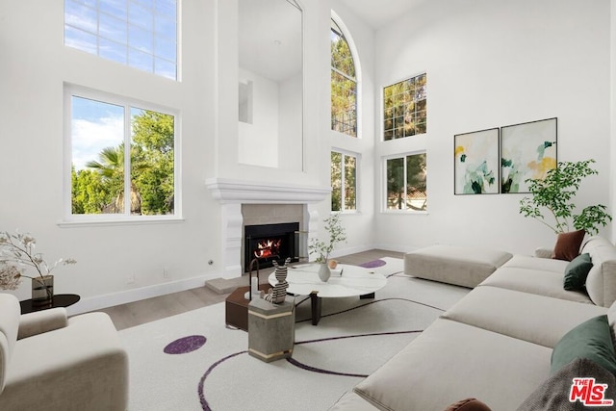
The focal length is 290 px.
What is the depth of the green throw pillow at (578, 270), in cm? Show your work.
Endpoints: (584, 253), (573, 291)
Real span ≈ 30.3 cm
Span in pixels = √((584 - 573)² + (291 - 253)²) = 40 px
Distance from the camera = focal length · real span / span in pixels = 290 · 30.3 / 40 = 219.7 cm
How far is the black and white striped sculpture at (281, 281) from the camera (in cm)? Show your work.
Endpoints: (287, 257), (273, 303)
Real span ≈ 33.3 cm
Span in pixels = √((287 - 273)² + (303 - 257)²) = 48 px
Distance from the camera = focal length · real span / span in pixels = 290 · 33.3 / 48 = 201.2 cm
